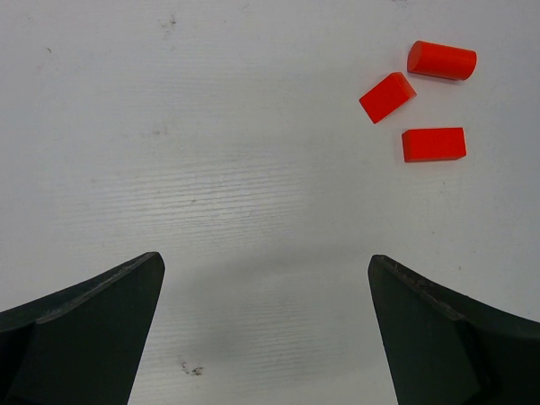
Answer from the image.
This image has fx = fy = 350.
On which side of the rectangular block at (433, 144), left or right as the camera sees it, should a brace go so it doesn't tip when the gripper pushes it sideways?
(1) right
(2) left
(1)

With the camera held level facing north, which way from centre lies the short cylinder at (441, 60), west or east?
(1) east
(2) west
(1)

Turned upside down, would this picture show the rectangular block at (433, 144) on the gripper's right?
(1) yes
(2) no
(2)

